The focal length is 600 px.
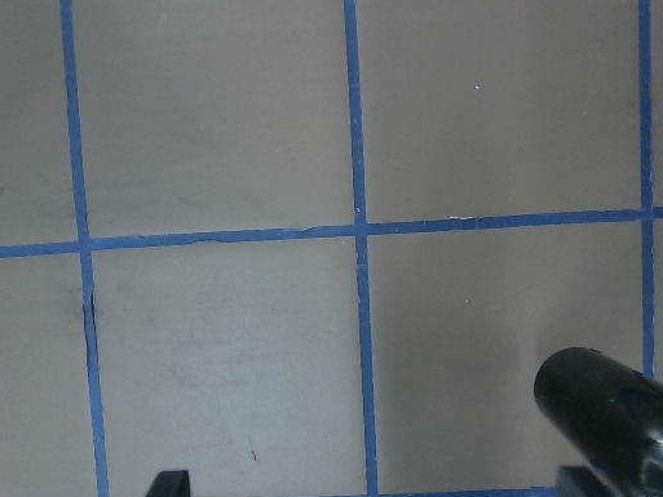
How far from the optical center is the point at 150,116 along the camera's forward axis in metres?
0.51

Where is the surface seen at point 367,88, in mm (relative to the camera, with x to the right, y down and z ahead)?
(30, -135, 507)

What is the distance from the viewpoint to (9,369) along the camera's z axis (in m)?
0.52

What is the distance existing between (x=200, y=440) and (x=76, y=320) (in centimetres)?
15.2

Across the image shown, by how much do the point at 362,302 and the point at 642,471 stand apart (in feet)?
0.83

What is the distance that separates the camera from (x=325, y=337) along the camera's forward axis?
516 mm

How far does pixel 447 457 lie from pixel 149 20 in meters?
0.45

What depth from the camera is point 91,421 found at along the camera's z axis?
52.4 cm

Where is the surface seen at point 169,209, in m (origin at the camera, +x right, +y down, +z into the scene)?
(-0.139, -0.033, 0.515)

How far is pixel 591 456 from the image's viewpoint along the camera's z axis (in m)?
0.36

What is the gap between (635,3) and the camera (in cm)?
49.8

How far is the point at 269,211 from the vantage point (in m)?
0.51

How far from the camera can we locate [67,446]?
0.53 m

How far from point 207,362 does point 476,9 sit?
37.5 centimetres

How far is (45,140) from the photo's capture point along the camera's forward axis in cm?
51.5

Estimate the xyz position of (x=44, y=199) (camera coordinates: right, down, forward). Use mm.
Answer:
(-249, -43, 517)

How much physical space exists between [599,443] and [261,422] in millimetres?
278

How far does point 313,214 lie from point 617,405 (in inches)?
10.71
